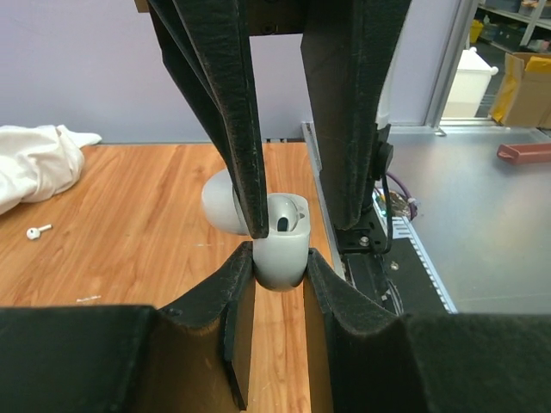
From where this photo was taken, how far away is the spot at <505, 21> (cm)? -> 370.7 cm
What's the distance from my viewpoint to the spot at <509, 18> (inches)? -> 144.6 in
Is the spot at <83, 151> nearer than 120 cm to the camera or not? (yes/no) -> Yes
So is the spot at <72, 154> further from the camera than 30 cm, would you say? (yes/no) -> Yes
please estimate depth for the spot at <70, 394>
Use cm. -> 2.9 cm
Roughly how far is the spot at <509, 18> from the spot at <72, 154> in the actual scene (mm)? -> 4698 mm
